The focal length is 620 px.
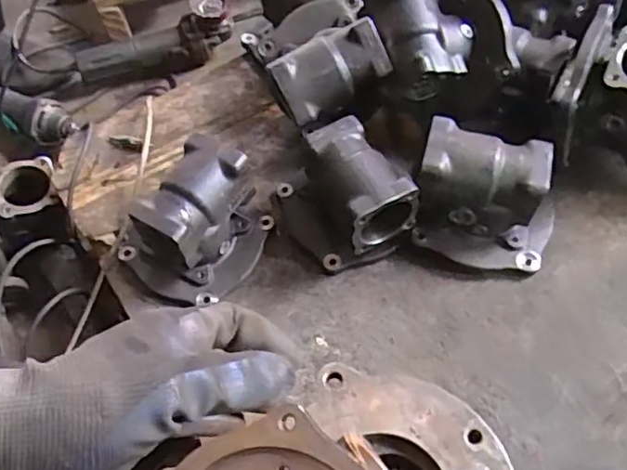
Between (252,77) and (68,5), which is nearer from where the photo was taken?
(252,77)

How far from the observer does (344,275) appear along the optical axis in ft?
2.287

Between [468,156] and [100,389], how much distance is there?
474 millimetres

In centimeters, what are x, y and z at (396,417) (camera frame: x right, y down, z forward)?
(6.0, 13.3, 45.5)

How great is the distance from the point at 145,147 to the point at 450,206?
1.254 ft

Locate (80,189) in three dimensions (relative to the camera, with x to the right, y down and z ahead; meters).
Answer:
(-0.293, -0.057, 0.767)

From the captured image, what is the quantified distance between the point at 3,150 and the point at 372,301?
30.24 inches

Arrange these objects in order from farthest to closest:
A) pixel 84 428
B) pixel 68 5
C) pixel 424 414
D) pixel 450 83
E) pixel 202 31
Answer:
pixel 68 5, pixel 202 31, pixel 450 83, pixel 424 414, pixel 84 428

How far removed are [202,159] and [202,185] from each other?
0.098 feet

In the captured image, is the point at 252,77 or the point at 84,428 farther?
the point at 252,77

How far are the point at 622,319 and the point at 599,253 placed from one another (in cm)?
8.5

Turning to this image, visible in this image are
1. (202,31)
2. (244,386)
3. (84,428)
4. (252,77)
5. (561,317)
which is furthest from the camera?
(202,31)

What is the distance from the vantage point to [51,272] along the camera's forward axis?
2.794 ft

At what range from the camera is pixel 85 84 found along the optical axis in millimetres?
1092

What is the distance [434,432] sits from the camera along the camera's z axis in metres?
0.448

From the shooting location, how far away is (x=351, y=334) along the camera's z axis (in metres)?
0.662

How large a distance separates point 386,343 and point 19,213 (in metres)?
0.485

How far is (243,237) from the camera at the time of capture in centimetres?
72.2

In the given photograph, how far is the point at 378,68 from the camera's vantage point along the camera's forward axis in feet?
2.262

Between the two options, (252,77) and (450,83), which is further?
(252,77)

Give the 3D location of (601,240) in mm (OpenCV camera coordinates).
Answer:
(322, 6, 706)

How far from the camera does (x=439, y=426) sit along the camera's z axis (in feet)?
1.476

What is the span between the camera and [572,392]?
61.3 centimetres
